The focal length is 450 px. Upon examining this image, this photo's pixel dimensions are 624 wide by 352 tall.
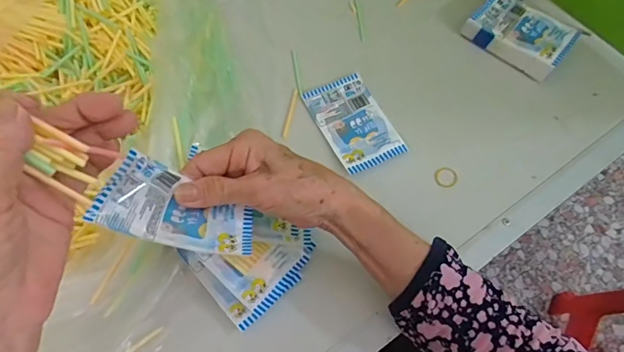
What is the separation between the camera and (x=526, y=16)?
1.616ft

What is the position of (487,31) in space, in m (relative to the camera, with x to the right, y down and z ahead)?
(0.189, -0.155, 0.474)

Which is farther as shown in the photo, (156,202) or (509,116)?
(509,116)

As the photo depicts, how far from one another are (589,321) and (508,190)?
18.76 inches

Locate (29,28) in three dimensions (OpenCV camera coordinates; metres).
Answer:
(-0.270, -0.142, 0.441)

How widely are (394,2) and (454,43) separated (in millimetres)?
89

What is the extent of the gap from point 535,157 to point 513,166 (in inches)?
1.09

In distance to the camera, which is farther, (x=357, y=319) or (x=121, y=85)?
(x=121, y=85)

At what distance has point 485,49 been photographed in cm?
48.8

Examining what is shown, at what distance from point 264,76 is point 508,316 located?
323 millimetres

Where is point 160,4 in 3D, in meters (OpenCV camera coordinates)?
(-0.154, -0.174, 0.463)

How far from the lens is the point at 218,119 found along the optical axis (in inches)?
17.18

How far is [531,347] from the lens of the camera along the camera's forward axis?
31.5 cm

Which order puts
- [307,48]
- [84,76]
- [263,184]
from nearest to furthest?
[263,184]
[84,76]
[307,48]

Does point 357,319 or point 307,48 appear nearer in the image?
point 357,319

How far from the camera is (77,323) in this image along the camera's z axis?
0.341 metres

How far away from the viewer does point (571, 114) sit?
0.458 meters

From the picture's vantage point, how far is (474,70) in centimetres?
48.7

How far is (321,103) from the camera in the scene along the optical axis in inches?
18.28

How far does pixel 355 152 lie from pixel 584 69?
0.269m

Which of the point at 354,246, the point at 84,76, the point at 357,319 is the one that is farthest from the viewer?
the point at 84,76

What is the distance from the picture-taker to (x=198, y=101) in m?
0.424

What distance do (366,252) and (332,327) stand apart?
3.22 inches
